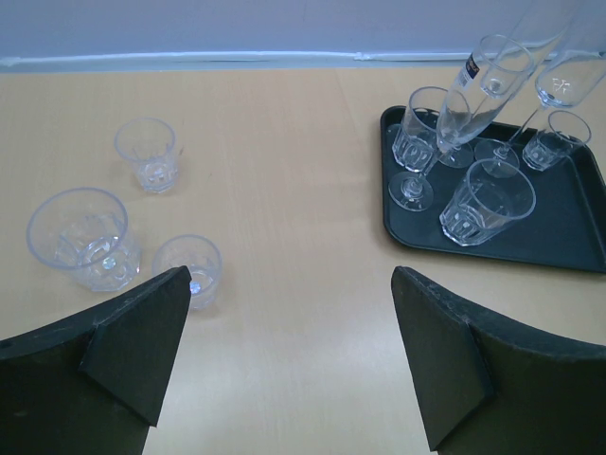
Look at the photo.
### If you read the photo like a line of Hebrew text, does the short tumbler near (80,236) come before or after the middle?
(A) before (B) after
(B) after

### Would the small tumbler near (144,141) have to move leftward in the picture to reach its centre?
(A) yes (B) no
(B) no

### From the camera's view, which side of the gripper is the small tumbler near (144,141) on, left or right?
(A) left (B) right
(A) left

